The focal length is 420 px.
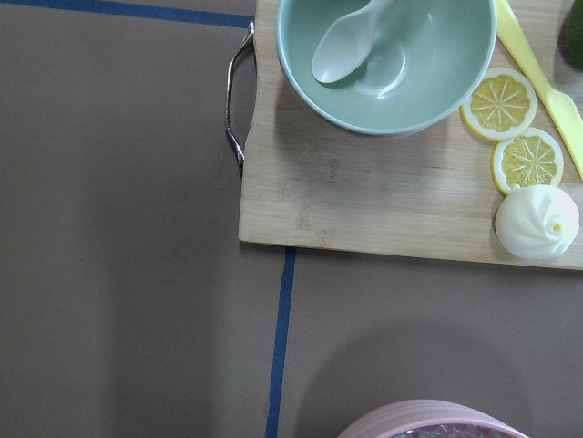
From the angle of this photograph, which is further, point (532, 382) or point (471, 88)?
point (532, 382)

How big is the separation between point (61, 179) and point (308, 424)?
28.6 cm

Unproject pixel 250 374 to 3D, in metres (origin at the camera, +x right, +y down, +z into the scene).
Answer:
(-0.034, 0.129, 0.348)

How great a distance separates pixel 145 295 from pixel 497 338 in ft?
0.965

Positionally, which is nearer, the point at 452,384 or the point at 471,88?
the point at 471,88

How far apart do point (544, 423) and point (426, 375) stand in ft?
0.356

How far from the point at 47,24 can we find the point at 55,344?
260mm

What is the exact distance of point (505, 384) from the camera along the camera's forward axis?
35.1 cm

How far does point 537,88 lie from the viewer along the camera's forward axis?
1.105ft

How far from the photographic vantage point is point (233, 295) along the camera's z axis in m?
0.346

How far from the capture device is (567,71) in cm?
33.8

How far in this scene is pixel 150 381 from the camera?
0.347 metres

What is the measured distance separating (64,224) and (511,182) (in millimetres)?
363

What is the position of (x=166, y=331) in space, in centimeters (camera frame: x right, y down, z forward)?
(-10.4, 9.4, 34.6)

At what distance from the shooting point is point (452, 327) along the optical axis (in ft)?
1.148

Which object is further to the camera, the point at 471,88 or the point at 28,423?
the point at 28,423

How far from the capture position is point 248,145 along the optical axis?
1.097ft

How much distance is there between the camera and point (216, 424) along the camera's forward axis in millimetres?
348

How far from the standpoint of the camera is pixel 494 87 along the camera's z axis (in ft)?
1.103

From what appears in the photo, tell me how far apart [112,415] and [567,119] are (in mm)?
441

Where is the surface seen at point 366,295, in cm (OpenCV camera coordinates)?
(6.1, 6.4, 34.8)
